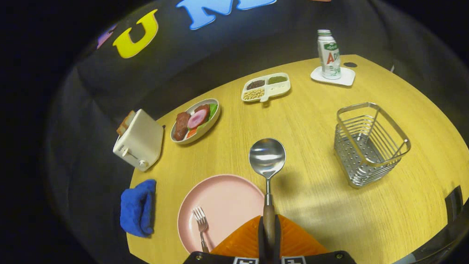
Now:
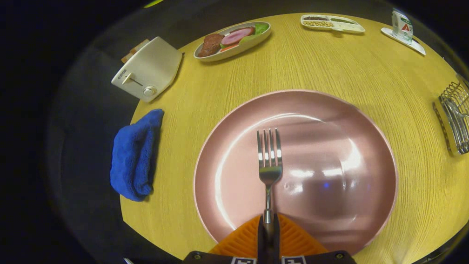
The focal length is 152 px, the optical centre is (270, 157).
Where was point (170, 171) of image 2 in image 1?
[165, 220]
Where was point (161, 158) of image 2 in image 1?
[158, 212]
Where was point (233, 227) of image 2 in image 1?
[199, 249]
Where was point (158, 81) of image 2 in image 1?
[149, 156]
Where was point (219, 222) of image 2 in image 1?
[192, 246]
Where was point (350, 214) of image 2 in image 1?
hidden
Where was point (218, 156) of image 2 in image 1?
[189, 211]
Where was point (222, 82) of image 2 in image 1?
[190, 162]
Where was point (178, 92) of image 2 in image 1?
[165, 166]
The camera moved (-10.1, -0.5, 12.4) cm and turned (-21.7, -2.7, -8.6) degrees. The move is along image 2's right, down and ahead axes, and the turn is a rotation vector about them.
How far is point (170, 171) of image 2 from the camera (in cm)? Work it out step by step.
In image 1: (165, 220)
Lens distortion: too large to triangulate
Estimated depth ≈ 20.7 cm
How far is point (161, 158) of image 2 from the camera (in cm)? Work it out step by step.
In image 1: (158, 212)
Lens distortion: too large to triangulate
Estimated depth ≈ 22.1 cm
